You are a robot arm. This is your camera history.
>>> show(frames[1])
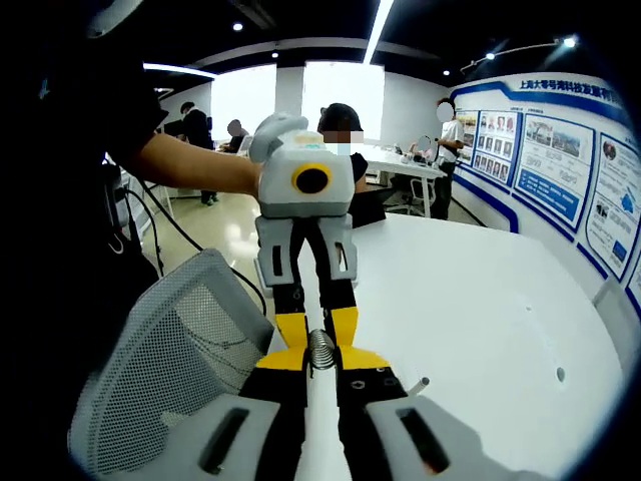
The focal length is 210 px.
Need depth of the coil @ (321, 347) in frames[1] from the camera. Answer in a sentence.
The coil @ (321, 347) in frames[1] sits about 123 millimeters away.

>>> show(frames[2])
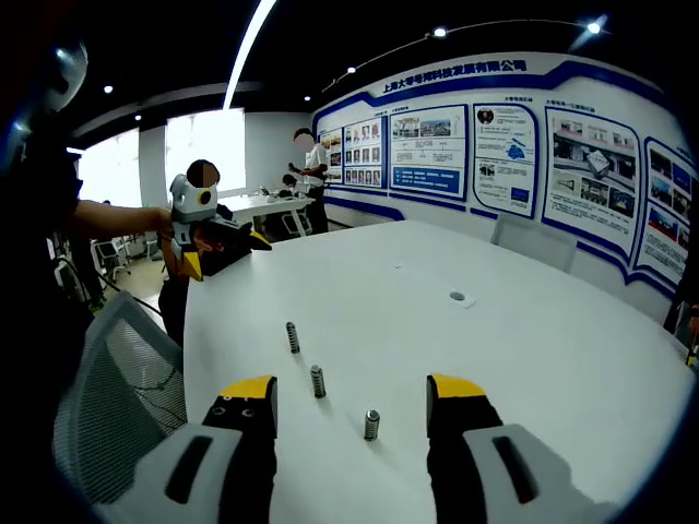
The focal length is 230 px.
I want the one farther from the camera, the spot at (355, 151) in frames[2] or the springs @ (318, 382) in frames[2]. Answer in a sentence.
The spot at (355, 151) in frames[2] is deeper.

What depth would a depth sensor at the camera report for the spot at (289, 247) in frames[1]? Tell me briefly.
164 millimeters.

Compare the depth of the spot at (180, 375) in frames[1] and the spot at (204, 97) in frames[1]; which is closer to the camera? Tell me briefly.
Should be the spot at (180, 375) in frames[1].

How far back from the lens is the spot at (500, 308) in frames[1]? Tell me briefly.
Close to 344 millimeters.

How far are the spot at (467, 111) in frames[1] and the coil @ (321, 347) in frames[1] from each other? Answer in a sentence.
It comes to 4487 millimeters.

